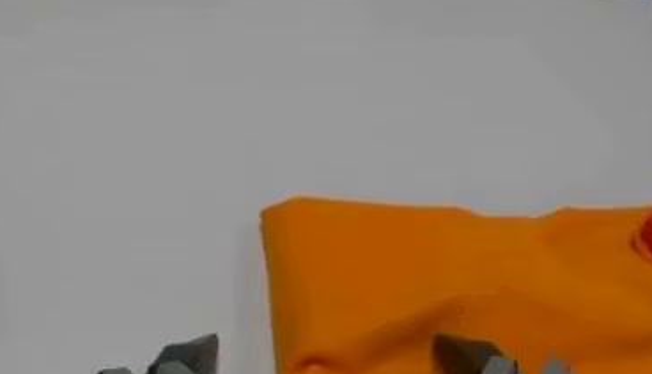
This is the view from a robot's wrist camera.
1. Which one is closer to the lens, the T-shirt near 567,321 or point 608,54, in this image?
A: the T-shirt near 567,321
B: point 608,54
A: the T-shirt near 567,321
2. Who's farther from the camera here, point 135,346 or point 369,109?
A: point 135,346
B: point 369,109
B: point 369,109
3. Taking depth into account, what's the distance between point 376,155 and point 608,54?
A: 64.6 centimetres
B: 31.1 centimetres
B: 31.1 centimetres
